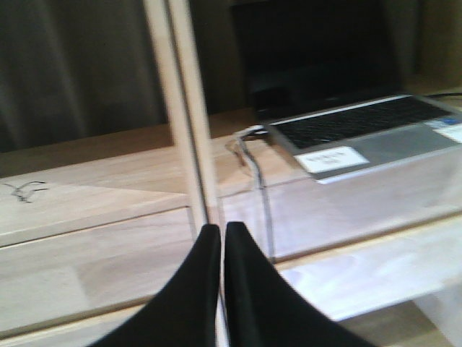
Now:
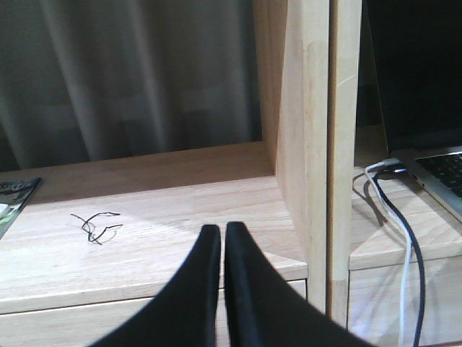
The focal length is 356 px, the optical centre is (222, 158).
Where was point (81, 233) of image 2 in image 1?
[14, 197]
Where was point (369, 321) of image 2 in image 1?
hidden
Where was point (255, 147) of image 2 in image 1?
[163, 128]
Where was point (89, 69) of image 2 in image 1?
[11, 70]
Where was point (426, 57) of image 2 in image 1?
[279, 50]
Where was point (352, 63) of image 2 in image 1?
[192, 50]
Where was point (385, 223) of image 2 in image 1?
[244, 166]
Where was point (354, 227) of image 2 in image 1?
[224, 170]
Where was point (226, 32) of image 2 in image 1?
[131, 35]
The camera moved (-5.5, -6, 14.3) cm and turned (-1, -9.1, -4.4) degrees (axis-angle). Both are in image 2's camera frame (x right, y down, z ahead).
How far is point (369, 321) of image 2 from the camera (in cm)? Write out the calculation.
In image 1: hidden, so can't triangulate
Estimated depth ≈ 38.2 cm
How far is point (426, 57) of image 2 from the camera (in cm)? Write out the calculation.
In image 1: (279, 50)
Lens distortion: small
Corrected for the turn = (279, 50) rotated by (1, 9.1, 4.4) degrees = (348, 46)
Parallax in x = 348 − 426 = -78 px
Pixels from centre = 348 − 222 = 126 px
Depth = (focal length × move right − pixels from centre × move ahead) / parallax = (356 × (-5.5) − 126 × 14.3) / (-78) = (-1958 − 1801.8) / (-78) = -3759.8 / (-78) = 48.2 cm
